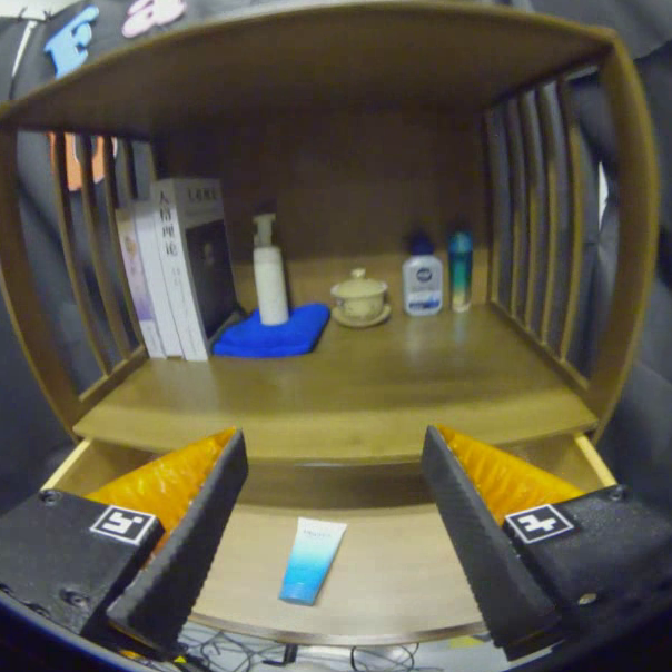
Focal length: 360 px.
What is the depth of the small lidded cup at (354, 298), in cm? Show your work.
Actual size ≈ 8.1 cm
Edges: (332, 298), (388, 298)
Apparent size = 388 - 332 = 56 px
Distance from the camera = focal length · actual size / apparent size = 360 · 8.1 / 56 = 52.1 cm
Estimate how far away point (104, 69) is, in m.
0.188
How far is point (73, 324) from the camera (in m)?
0.895
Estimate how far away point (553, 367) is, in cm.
33.7
